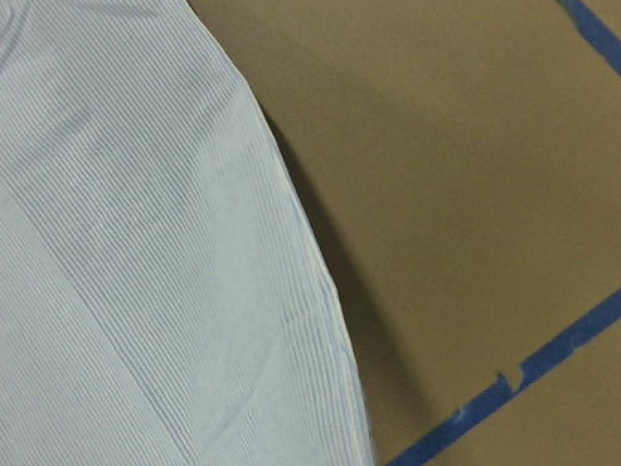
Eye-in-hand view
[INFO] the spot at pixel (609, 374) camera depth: 0.249 m
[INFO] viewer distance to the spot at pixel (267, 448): 0.246 m
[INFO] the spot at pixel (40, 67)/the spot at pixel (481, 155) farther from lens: the spot at pixel (40, 67)
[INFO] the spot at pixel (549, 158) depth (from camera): 0.256 m
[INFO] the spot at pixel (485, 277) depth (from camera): 0.264 m
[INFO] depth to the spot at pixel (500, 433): 0.262 m
